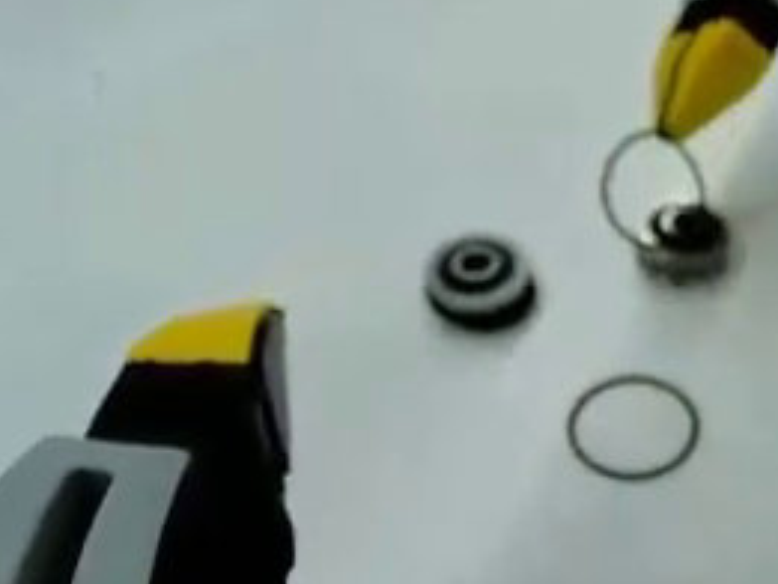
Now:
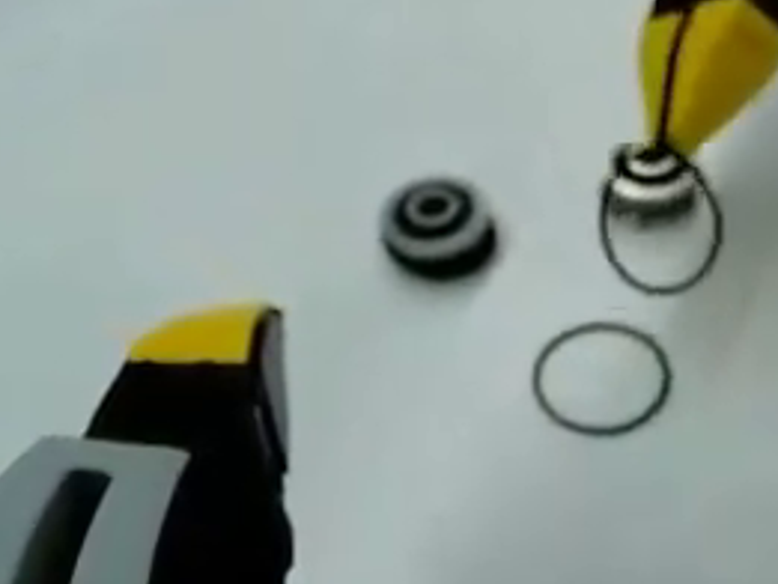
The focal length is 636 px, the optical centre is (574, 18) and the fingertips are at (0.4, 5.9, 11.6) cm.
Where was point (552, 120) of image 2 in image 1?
[589, 179]
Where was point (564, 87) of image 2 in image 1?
[600, 147]
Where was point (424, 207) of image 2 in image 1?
[468, 263]
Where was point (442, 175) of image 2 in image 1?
[485, 233]
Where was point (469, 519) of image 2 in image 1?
[502, 555]
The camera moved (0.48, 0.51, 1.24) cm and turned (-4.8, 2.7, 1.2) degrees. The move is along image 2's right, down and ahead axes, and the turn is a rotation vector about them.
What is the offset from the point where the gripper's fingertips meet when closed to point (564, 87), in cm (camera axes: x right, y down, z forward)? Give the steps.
In image 1: (600, 147)
Lens distortion: small
With the camera's turn undone = (600, 147) rotated by (4.8, -2.7, -1.2) degrees = (572, 92)
Disparity in x = 572 - 564 = 8 px, too small to triangulate
Depth by eye ≈ 33.0 cm
Right of the camera = (x - centre x) · depth / focal length = (564 - 574) · 33.0 / 636 = -0.5 cm
Down from the camera = (y - centre y) · depth / focal length = (87 - 18) · 33.0 / 636 = 3.6 cm
Offset = (right, down, depth) - fingertips = (-0.5, 3.6, 33.0) - (0.4, 5.9, 11.6) = (-0.9, -2.3, 21.4) cm
Between the fingers? no
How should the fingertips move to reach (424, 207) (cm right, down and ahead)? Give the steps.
In image 1: (468, 263)
Lens distortion: large, but it mostly cancels out here
With the camera's turn undone = (468, 263) rotated by (4.8, -2.7, -1.2) degrees = (445, 208)
Disparity in x = 445 - 424 = 21 px
Pixels from centre = 445 - 574 = -129 px
Depth = (focal length · move right - pixels from centre · move ahead) / disparity = (636 · 0.48 - (-129) · 1.24) / 21 = (305.28 - (-159.96)) / 21 = 465.24 / 21 = 22.2 cm
Right of the camera ≈ -5.5 cm
Down from the camera ≈ 6.9 cm
Offset = (right, down, depth) - fingertips = (-5.5, 6.9, 22.2) - (0.4, 5.9, 11.6) = (-5.9, 1.0, 10.6) cm
Between the fingers? no
